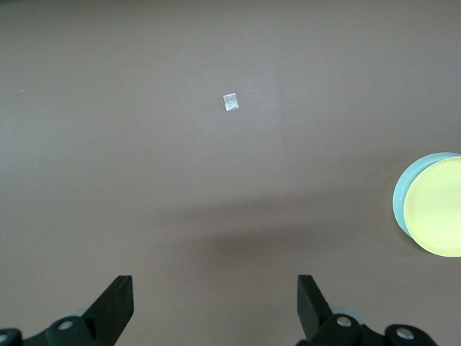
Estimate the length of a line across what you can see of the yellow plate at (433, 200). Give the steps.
True span ≈ 16.6 cm
Edges: (432, 165), (432, 252)
Span in pixels = 252 − 165 = 87 px
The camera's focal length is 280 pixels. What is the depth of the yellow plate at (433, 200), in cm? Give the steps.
Depth = focal length × true span ÷ span in pixels = 280 × 16.6 ÷ 87 = 53.4 cm
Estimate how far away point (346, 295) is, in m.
0.57
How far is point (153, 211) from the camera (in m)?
0.57
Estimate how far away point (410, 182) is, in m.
0.51
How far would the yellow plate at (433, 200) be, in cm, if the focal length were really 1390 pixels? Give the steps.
Depth = focal length × true span ÷ span in pixels = 1390 × 16.6 ÷ 87 = 265.2 cm
